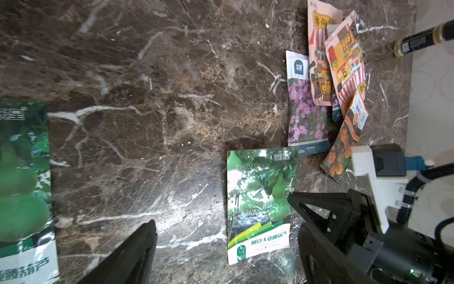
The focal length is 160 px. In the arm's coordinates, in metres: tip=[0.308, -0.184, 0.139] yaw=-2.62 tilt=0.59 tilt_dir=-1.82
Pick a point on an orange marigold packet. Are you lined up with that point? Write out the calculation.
Orange marigold packet: at (344, 138)
Spot straight below the gripper: (183, 176)
Offset right in the image ~ 0.332 m
Offset up in the image ~ 0.043 m
Image right, in the arm's axes = (cos(yaw), sin(yaw)) = (cos(-2.62), sin(-2.62)) = (-0.867, -0.498)
Image up, in the arm's axes = (-sin(yaw), cos(yaw)) = (0.498, -0.867)
Move = offset right * image right + offset up * image up = 0.332 * (-0.867, -0.498) + 0.043 * (0.498, -0.867) = (-0.266, -0.203) m
Target = tip + move = (0.308, -0.184) + (-0.266, -0.203) = (0.042, -0.387) m
Length of the move = sqrt((-0.266)**2 + (-0.203)**2) = 0.335 m
Lined up (within 0.02 m)? 0.335 >= 0.02, so no
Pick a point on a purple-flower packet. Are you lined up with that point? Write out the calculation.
Purple-flower packet: at (307, 115)
Spot straight below the gripper: (183, 176)
Offset right in the image ~ 0.223 m
Offset up in the image ~ 0.083 m
Image right, in the arm's axes = (cos(yaw), sin(yaw)) = (cos(-2.62), sin(-2.62)) = (-0.867, -0.498)
Image up, in the arm's axes = (-sin(yaw), cos(yaw)) = (0.498, -0.867)
Move = offset right * image right + offset up * image up = 0.223 * (-0.867, -0.498) + 0.083 * (0.498, -0.867) = (-0.152, -0.183) m
Target = tip + move = (0.308, -0.184) + (-0.152, -0.183) = (0.156, -0.367) m
Length of the move = sqrt((-0.152)**2 + (-0.183)**2) = 0.238 m
Lined up (within 0.02 m)? 0.238 >= 0.02, so no
